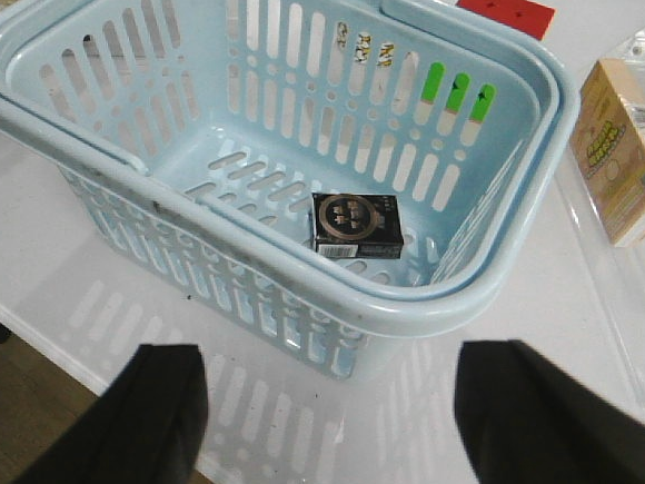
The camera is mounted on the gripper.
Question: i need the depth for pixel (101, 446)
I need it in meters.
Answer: 0.081 meters

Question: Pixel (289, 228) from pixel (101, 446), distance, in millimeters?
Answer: 388 millimeters

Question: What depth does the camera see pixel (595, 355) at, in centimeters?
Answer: 43.4 centimeters

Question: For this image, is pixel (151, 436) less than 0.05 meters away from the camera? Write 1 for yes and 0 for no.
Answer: 0

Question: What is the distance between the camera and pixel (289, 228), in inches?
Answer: 18.4 inches

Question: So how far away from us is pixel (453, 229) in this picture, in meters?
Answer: 0.451 meters

